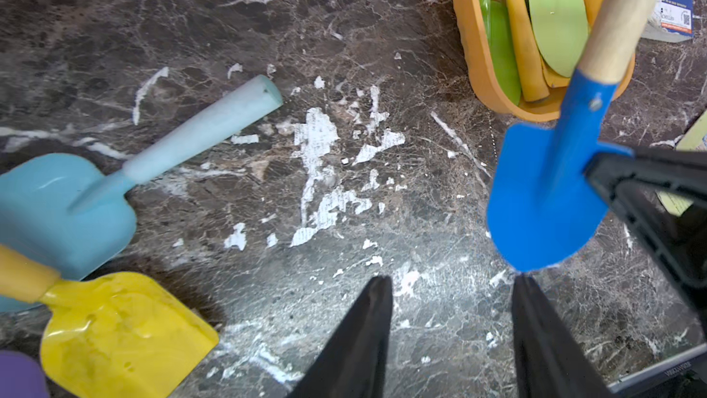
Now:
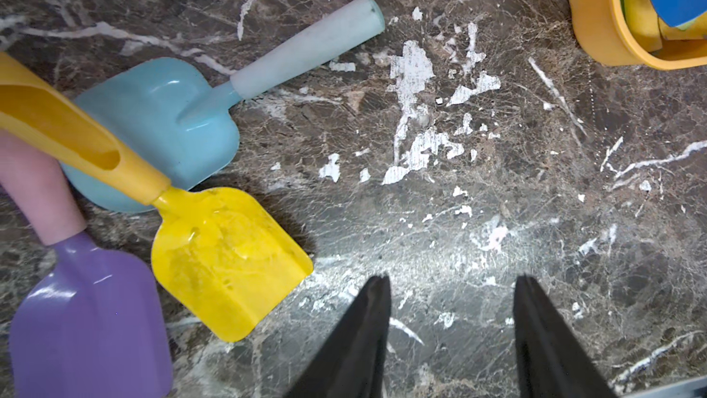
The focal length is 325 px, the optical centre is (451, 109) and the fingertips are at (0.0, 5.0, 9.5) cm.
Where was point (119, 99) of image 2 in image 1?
[3, 199]
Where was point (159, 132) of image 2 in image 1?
[48, 225]
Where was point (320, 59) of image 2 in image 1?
[218, 138]
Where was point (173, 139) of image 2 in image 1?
[64, 230]
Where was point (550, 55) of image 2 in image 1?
[451, 107]
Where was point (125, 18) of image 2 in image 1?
[9, 115]
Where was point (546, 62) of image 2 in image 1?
[448, 115]
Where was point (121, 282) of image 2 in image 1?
out of view
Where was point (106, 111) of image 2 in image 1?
out of view
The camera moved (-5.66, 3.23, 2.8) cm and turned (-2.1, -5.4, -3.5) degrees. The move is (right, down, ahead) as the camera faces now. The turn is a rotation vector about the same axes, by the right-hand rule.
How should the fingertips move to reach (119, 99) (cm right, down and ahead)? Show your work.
Match in image 1: (3, 199)
Lens distortion: small, but non-square pixels can throw off triangulation
Depth: about 19.0 cm
Right of the camera = (x - centre x) * depth / focal length = (119 - 451) * 19.0 / 325 = -19.4 cm
Down from the camera = (y - centre y) * depth / focal length = (99 - 109) * 19.0 / 325 = -0.6 cm
From the fingertips = (right, down, depth) - fingertips = (-19.4, -0.6, 19.0) - (0.0, 5.0, 9.5) = (-19.4, -5.6, 9.5) cm
Is that point where the fingertips would close? no
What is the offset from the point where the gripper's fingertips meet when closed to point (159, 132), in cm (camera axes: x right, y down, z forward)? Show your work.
Match in image 1: (48, 225)
Lens distortion: small, but non-square pixels can throw off triangulation
Depth: about 19.9 cm
Right of the camera = (x - centre x) * depth / focal length = (159 - 451) * 19.9 / 325 = -17.9 cm
Down from the camera = (y - centre y) * depth / focal length = (132 - 109) * 19.9 / 325 = 1.4 cm
From the fingertips = (right, down, depth) - fingertips = (-17.9, 1.4, 19.9) - (0.0, 5.0, 9.5) = (-17.9, -3.6, 10.4) cm
Is that point where the fingertips would close? no
